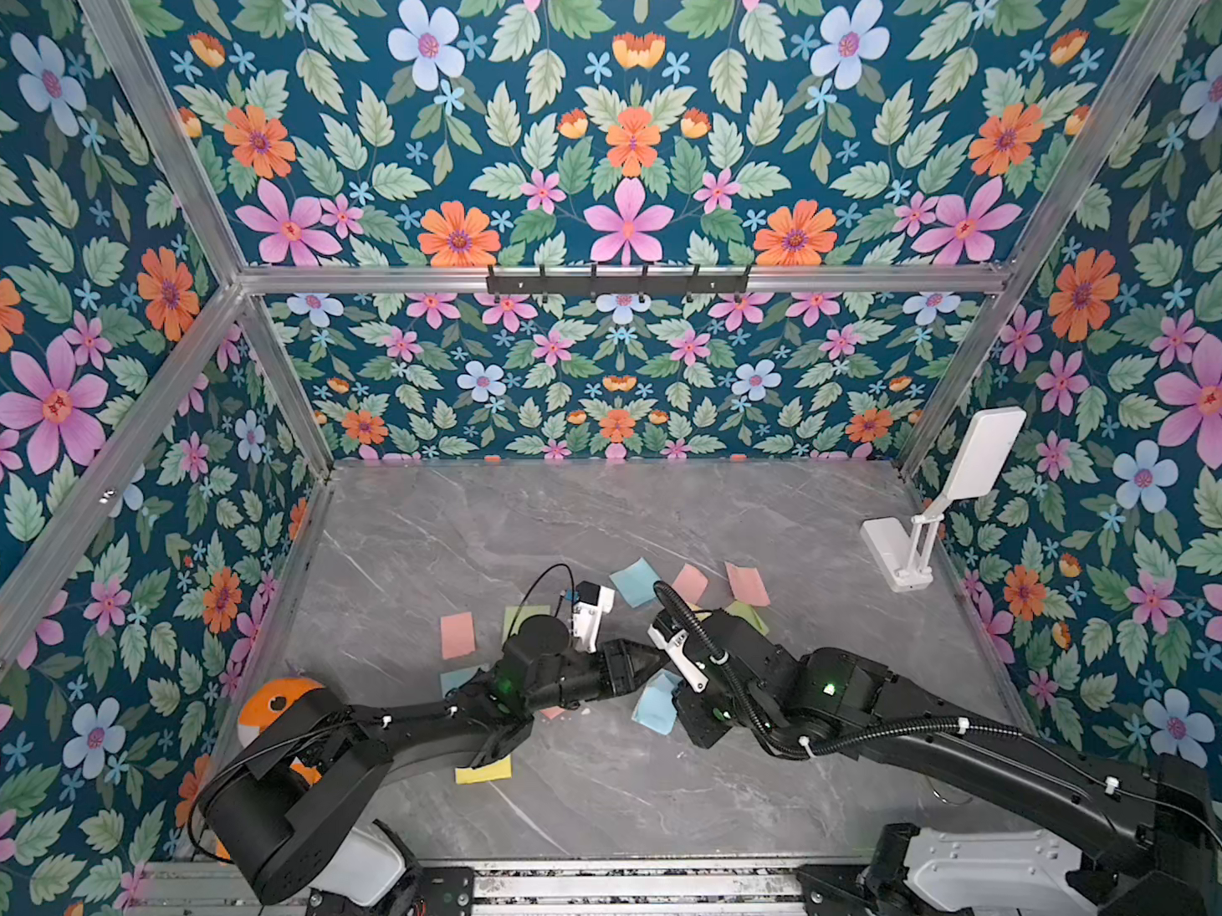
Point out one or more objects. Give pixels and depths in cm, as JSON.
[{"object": "white phone stand", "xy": [898, 550], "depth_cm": 106.2}, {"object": "black hook rail", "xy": [543, 285], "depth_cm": 93.5}]
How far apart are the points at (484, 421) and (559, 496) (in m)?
0.206
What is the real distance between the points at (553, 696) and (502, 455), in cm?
63.9
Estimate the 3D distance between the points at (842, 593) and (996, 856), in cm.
52.0
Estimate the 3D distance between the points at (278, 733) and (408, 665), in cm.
49.3
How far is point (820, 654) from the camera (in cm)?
54.9
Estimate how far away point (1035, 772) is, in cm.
44.2
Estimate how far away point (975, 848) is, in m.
0.579
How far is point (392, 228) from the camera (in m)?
0.899
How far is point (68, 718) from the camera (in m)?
0.676
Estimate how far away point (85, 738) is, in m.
0.697
